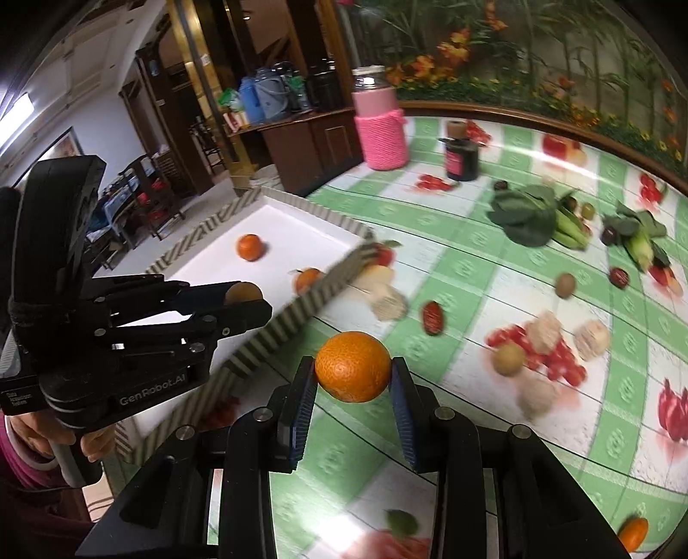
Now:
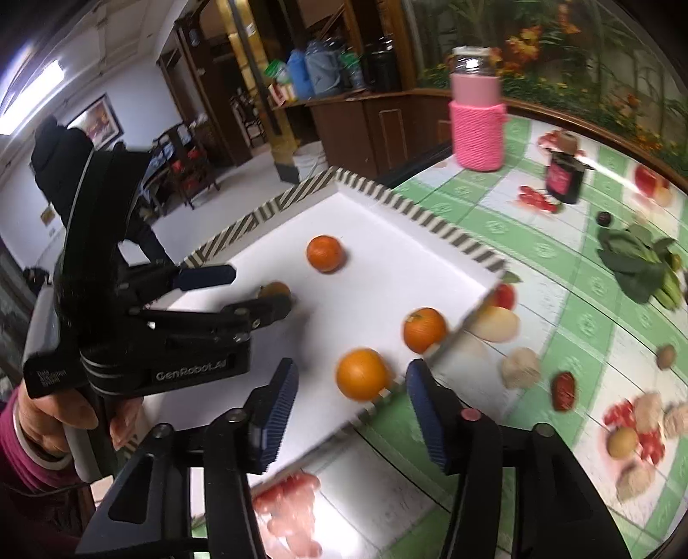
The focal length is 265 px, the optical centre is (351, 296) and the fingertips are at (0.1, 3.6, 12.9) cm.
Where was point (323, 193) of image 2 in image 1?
[255, 206]
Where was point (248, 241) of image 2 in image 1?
[199, 248]
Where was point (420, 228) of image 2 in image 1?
[318, 219]
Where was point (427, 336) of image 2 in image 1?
[303, 282]
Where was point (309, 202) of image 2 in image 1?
[244, 213]
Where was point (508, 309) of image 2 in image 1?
[386, 266]
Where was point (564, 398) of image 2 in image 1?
[430, 322]
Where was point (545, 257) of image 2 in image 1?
[427, 225]
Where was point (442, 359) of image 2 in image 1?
[327, 305]
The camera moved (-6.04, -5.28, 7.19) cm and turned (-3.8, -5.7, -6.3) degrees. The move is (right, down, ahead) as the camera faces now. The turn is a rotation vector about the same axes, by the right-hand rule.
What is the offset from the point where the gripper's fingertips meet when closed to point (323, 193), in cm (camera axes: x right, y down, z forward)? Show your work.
Same point in image 1: (255, 206)
Lens distortion: too large to triangulate
Depth ≈ 29.8 cm
Right of the camera ≈ -3.3 cm
Down from the camera ≈ -12.3 cm
Offset = (right, down, depth) − fingertips = (-3.3, -12.3, 29.8) − (0.1, 3.6, 12.9) = (-3.4, -15.9, 16.9) cm
Would closing now pinch that exact spot? no
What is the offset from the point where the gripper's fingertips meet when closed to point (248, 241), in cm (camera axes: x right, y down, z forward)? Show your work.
Same point in image 1: (199, 248)
Lens distortion: too large to triangulate
Depth ≈ 27.3 cm
Right of the camera ≈ -11.3 cm
Down from the camera ≈ -6.1 cm
Offset = (right, down, depth) − fingertips = (-11.3, -6.1, 27.3) − (0.1, 3.6, 12.9) = (-11.4, -9.7, 14.4) cm
Would closing now pinch that exact spot? no
